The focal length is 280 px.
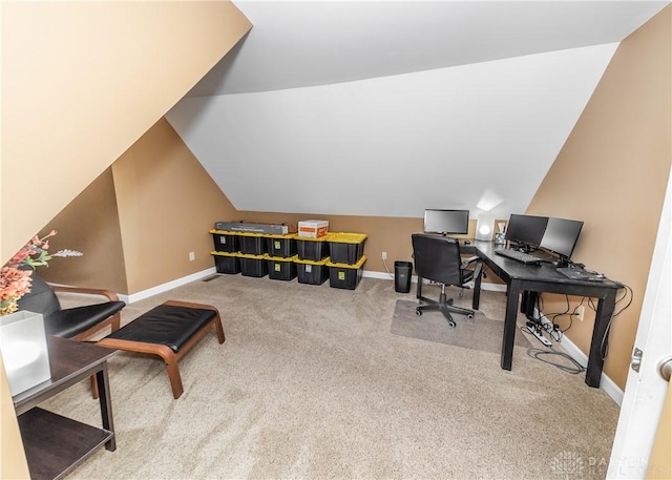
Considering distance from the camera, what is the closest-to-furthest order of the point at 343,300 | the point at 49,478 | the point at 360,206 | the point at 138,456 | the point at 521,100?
the point at 49,478, the point at 138,456, the point at 521,100, the point at 343,300, the point at 360,206

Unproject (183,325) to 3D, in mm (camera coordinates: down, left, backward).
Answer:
(635, 1140, -2074)

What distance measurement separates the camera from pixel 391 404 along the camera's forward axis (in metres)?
1.78

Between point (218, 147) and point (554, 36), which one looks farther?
point (218, 147)

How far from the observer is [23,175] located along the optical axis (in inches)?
37.1

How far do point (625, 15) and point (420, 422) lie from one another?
9.12 ft

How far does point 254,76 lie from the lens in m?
2.60

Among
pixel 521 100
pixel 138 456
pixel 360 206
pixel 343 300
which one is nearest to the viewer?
pixel 138 456

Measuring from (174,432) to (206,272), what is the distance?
3.17 m

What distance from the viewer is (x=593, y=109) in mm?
2248

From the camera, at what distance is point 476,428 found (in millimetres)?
1605

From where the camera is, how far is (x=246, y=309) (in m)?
3.24

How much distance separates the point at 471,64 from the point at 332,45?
1.18 m

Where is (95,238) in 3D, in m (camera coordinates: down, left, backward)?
(-0.01, 2.91, -3.35)

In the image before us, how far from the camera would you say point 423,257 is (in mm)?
2953

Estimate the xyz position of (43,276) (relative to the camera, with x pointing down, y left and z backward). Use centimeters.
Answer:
(49, 390, -371)

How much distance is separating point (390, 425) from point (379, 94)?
2709mm

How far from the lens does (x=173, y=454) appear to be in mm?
1438

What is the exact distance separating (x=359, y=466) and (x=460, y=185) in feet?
10.2

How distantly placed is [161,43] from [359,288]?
3.32 meters

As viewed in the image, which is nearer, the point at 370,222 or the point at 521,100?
the point at 521,100

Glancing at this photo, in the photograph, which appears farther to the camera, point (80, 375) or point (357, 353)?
point (357, 353)

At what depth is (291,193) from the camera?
423 cm
